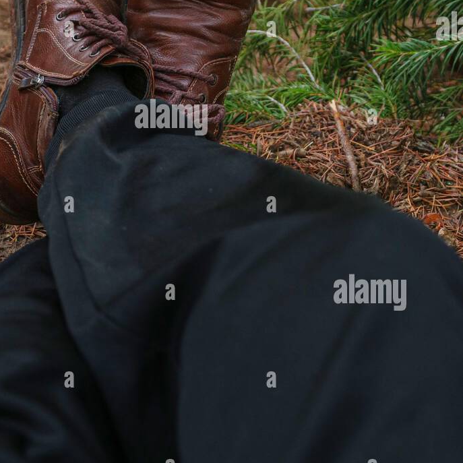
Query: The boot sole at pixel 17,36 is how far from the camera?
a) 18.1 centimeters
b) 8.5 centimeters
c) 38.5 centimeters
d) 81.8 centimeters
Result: d) 81.8 centimeters
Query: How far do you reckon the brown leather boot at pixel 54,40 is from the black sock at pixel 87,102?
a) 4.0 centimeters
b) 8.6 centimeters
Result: b) 8.6 centimeters
